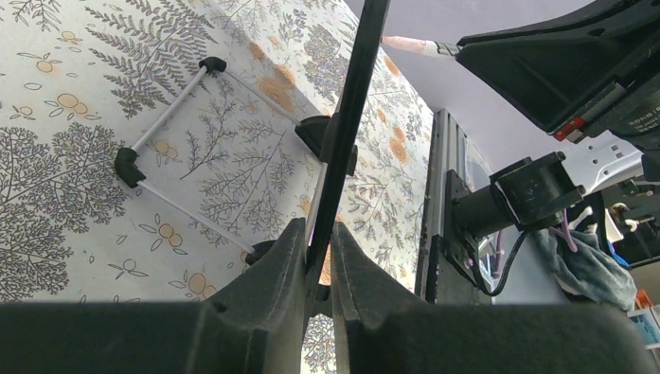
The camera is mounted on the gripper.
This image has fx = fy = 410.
**How far from the camera would you say the surface at (231, 277) is in centimeters?**
26.4

**How far does the camera sit from the surface at (374, 290) in centimeters?**
8.3

**I need to know: is the surface at (2, 284) over 40 centimetres from the camera? Answer yes or no.**
No

